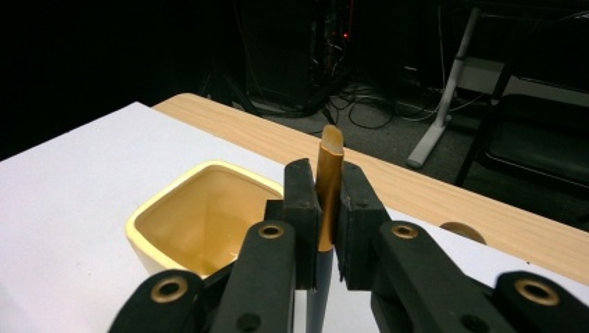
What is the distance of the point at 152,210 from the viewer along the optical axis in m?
0.194

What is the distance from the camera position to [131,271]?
0.924ft

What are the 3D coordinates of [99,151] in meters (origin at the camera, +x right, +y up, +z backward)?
(-0.281, 0.020, -0.432)

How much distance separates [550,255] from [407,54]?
1.775 metres

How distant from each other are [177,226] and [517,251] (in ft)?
1.083

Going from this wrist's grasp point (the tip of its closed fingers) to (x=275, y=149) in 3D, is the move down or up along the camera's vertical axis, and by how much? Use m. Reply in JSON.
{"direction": "up", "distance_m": 0.033}

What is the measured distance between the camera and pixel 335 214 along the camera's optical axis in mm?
91

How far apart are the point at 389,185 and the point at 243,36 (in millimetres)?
1392

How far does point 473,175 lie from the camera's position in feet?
4.404

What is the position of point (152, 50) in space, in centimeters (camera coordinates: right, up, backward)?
(-63.0, 51.4, -133.5)

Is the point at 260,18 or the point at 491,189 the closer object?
the point at 491,189

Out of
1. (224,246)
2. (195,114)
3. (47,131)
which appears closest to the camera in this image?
(224,246)

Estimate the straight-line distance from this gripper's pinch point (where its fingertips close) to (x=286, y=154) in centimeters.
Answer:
34.4

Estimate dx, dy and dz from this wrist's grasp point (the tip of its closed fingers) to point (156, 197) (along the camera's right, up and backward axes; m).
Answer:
(-0.099, -0.014, -0.085)

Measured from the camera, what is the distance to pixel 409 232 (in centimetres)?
7.1

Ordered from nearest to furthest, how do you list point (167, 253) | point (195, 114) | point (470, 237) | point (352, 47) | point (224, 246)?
point (167, 253)
point (224, 246)
point (470, 237)
point (195, 114)
point (352, 47)

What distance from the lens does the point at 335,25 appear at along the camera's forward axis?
6.006 feet

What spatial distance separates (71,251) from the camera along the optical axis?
300 millimetres

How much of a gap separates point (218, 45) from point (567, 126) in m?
1.354

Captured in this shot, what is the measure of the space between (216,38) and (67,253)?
1.311 meters

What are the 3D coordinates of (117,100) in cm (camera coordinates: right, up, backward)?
(-72.9, 27.1, -123.9)

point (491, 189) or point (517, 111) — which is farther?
point (491, 189)

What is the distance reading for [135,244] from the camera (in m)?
0.170

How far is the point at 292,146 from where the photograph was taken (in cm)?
47.3

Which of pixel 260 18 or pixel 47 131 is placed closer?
pixel 47 131

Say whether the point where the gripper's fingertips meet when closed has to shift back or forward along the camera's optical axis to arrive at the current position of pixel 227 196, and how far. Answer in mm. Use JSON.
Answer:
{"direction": "forward", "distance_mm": 125}

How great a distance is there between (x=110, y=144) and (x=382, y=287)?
18.88 inches
